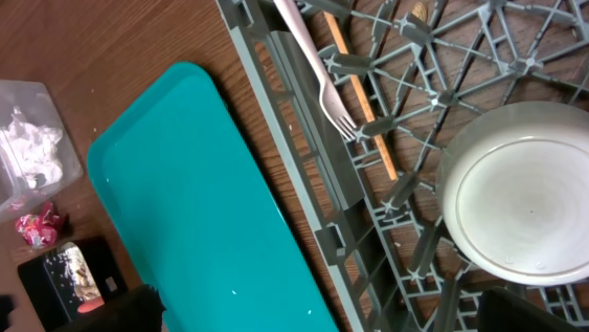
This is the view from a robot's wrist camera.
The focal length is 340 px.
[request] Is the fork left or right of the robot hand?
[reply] right
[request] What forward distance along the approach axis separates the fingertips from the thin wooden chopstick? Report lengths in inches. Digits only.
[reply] 9.3
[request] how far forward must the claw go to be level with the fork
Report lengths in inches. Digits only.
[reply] 9.1
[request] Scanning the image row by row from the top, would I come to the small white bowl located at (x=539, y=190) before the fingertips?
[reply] yes
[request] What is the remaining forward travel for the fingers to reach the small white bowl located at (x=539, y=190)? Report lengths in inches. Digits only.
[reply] 3.8
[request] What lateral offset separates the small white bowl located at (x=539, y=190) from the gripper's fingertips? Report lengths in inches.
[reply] 4.8 right
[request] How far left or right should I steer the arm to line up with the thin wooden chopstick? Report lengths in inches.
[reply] 0.4 right
